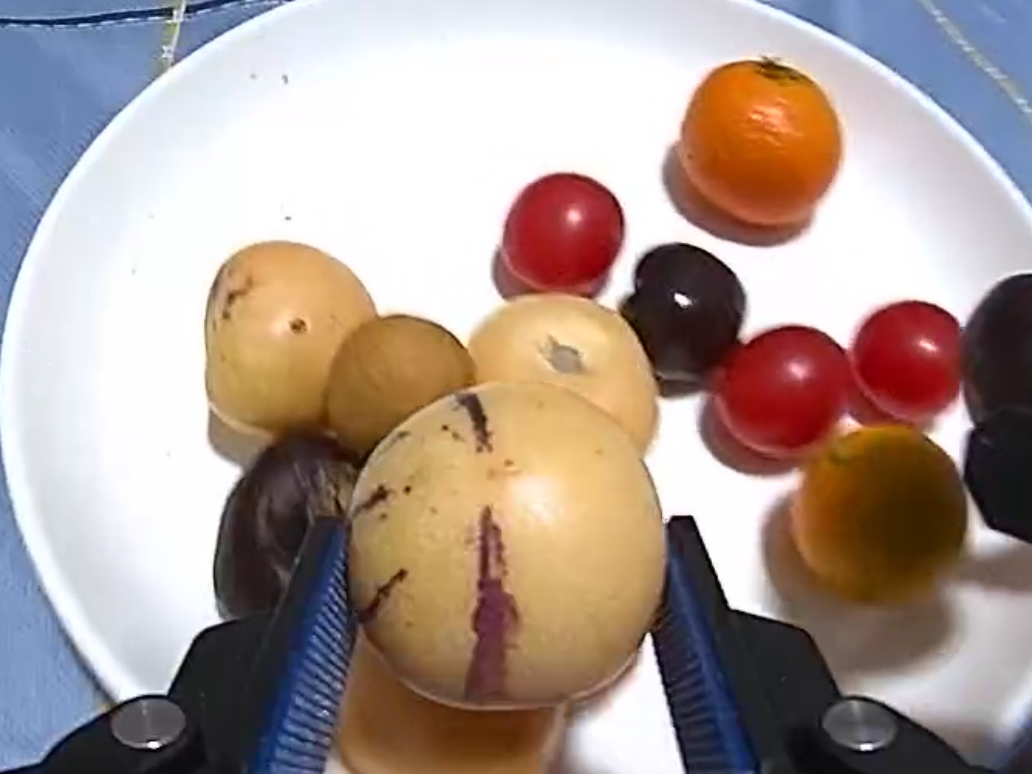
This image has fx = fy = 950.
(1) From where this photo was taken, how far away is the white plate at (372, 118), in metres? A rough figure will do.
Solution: 0.27 m
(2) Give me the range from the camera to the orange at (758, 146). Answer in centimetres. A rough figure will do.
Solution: 23 cm
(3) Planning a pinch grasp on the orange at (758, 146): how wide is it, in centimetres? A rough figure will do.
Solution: 4 cm
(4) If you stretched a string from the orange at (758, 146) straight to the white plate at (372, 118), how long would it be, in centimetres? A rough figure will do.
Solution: 11 cm
